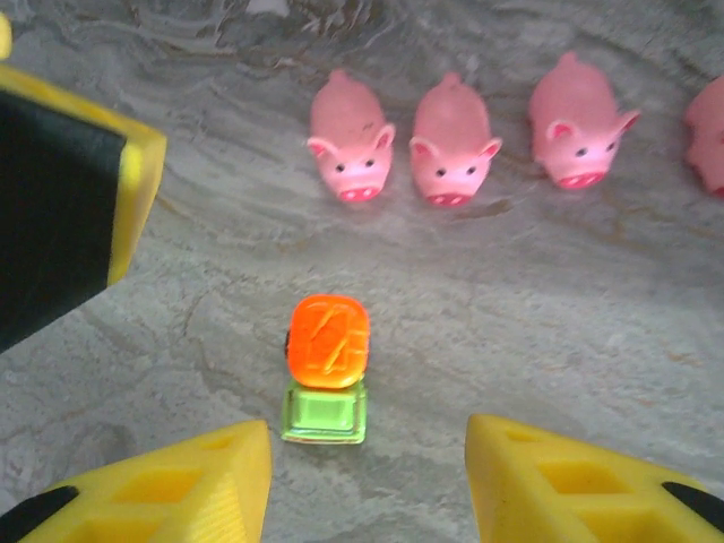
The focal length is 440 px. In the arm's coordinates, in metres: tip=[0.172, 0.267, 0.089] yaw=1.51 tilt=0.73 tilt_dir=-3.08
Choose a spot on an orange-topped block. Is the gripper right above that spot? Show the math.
Orange-topped block: at (326, 375)
Going straight down, the gripper lands at: (390, 421)
Gap right in the picture ~ -0.017 m
Gap up in the picture ~ 0.016 m
Picture right, in the arm's axes = (cos(yaw), sin(yaw)) = (cos(1.51), sin(1.51)) = (0.061, 0.998)
Picture up, in the arm's axes = (-sin(yaw), cos(yaw)) = (-0.998, 0.061)
Move = gap right * picture right + gap up * picture up = -0.017 * (0.061, 0.998) + 0.016 * (-0.998, 0.061) = (-0.017, -0.016) m
Goal = tip + move = (0.172, 0.267) + (-0.017, -0.016) = (0.155, 0.251) m
Length of the move = sqrt((-0.017)**2 + (-0.016)**2) = 0.023 m
Lined up (within 0.02 m)? 0.023 >= 0.02, so no
